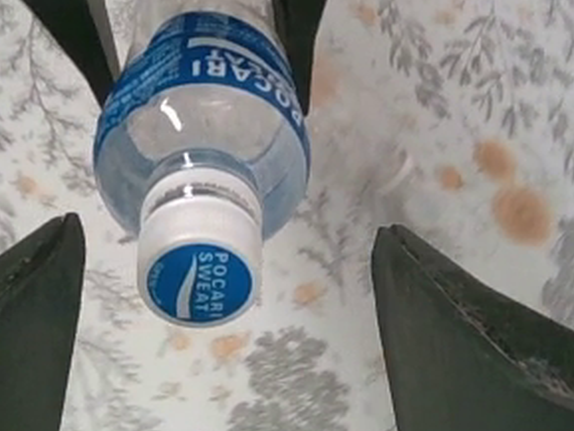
what is distance of the blue-label bottle at x=203, y=114 to the camera
(Unit: m)
Answer:
0.20 m
Work out how far the spot at x=40, y=239 is from the camera's viewpoint. (Unit: m)
Answer:
0.13 m
how far away is the spot at x=255, y=336 from the camera in this shot
(Unit: m)
Answer:
0.46 m
Estimate the true distance between the spot at x=40, y=239 and the spot at x=255, y=336. (Unit: m)
Answer:
0.34 m
How far away from the viewer does the spot at x=308, y=426 sit, in m?
Answer:
0.45 m
Tell me how far into the scene the spot at x=509, y=134 sits, measured from the camera. (Unit: m)
Answer:
0.56 m
